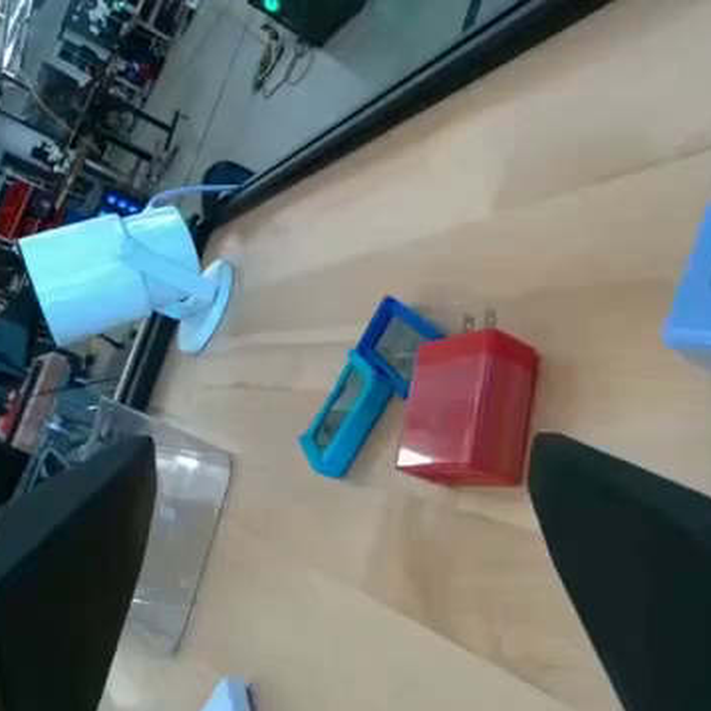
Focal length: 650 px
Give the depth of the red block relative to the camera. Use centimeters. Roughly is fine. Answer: roughly 24 centimetres
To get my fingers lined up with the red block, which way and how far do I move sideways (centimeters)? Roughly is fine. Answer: 5 centimetres to the right
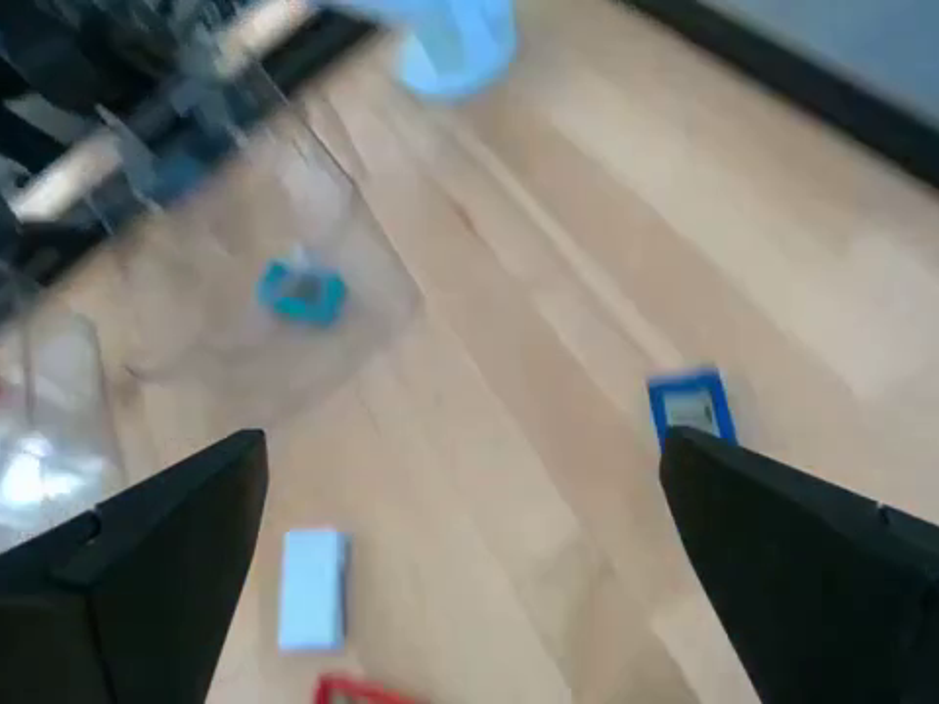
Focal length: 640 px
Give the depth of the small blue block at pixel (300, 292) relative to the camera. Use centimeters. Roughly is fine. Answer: roughly 47 centimetres
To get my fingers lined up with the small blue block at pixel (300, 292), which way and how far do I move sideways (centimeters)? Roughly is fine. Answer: 9 centimetres to the left
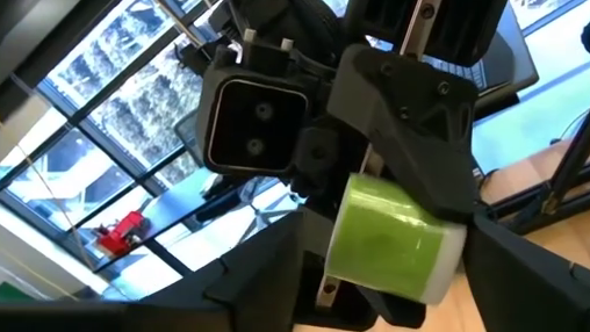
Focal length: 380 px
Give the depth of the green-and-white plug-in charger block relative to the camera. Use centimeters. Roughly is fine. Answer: roughly 10 centimetres
